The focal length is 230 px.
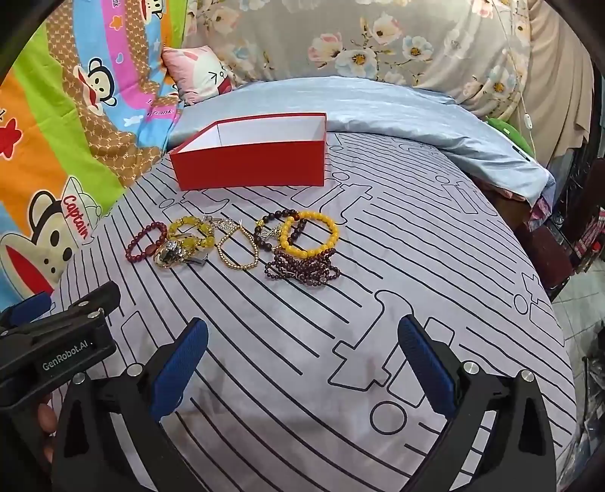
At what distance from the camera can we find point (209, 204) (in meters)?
0.296

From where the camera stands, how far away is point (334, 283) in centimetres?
20.4

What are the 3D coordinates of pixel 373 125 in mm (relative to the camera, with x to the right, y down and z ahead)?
(158, -293, 456)

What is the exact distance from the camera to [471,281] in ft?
0.631

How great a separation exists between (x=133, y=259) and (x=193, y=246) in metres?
0.090

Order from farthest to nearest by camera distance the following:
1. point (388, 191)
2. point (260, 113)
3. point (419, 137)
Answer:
point (260, 113) → point (419, 137) → point (388, 191)

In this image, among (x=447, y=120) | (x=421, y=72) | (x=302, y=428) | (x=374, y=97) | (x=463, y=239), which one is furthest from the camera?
(x=421, y=72)

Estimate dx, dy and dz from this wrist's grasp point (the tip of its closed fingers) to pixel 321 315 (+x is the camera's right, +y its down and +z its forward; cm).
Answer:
(1.3, 1.2, 5.4)

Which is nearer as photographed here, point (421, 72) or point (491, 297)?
point (491, 297)

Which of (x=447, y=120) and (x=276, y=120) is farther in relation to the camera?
(x=447, y=120)

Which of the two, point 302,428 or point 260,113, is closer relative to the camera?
point 302,428

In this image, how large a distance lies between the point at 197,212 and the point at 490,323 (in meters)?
0.360

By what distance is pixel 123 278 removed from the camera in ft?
0.698

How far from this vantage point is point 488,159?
1.414ft

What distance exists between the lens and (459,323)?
0.165 meters

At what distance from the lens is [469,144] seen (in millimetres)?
434

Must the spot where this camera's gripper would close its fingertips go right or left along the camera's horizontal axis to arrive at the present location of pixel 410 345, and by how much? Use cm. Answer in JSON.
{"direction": "right", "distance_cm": 5.0}

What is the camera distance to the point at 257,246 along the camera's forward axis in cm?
23.7

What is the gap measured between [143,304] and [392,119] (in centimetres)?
59.9

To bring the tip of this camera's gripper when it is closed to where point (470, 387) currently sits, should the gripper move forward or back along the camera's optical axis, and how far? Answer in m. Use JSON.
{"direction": "back", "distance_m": 0.077}

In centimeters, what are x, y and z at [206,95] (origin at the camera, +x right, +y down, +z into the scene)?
(-44.3, -72.4, 82.4)

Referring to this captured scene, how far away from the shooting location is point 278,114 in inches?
15.51

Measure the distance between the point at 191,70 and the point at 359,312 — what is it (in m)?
1.140

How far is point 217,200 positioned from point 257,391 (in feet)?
0.818

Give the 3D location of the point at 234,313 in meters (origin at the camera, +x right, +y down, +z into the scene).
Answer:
(-0.057, 0.049, 0.184)

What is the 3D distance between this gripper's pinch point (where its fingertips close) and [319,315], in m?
0.056

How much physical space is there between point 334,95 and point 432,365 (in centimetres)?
88.7
